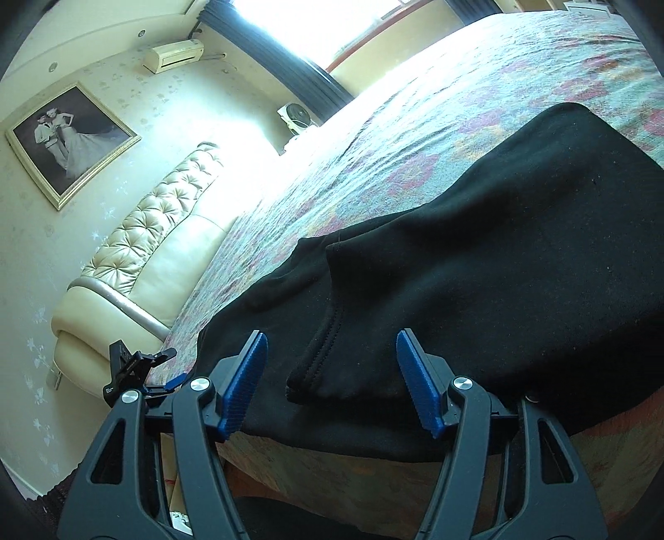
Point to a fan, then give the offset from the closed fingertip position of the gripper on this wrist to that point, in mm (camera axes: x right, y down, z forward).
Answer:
[295,116], offset (-423, -1741, 2300)

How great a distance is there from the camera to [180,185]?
1290 millimetres

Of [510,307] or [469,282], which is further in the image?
[469,282]

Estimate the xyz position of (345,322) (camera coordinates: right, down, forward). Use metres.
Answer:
(0.008, 0.036, 0.175)

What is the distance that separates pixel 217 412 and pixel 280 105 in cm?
351.3

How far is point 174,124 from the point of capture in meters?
1.622

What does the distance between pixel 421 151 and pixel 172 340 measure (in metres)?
1.030

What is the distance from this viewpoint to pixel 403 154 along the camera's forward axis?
319 mm

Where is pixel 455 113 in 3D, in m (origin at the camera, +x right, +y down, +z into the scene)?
(0.176, -0.227, 0.285)

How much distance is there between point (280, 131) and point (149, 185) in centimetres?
167.4

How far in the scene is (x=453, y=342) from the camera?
4.17 inches

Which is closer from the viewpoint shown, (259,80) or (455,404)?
(455,404)

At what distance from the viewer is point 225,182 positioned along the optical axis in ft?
4.786

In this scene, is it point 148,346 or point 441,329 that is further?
point 148,346

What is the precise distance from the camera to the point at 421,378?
0.083 metres

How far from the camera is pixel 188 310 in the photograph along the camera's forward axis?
0.896 meters

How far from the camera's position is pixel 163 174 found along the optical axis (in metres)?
1.461

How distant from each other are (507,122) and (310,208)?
1.228 ft
